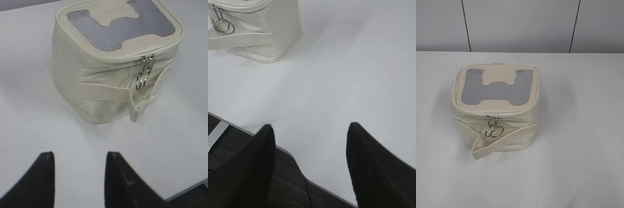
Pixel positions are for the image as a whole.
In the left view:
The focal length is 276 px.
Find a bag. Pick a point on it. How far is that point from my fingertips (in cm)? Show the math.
Where the fingertips would meet: at (79, 177), depth: about 12.0 cm
Bag: at (116, 61), depth: about 36.2 cm
Forward = object depth - fingertip depth = 36.2 - 12.0 = 24.2 cm
Right of the fingertips: about 5.3 cm
Down from the fingertips: about -8.1 cm
Straight-line distance = sqrt(forward^2 + right^2 + down^2) = sqrt(24.2^2 + 5.3^2 + (-8.1)^2) = 26.1 cm
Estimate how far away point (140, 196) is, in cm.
8.2
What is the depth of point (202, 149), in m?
0.434
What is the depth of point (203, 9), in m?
0.780
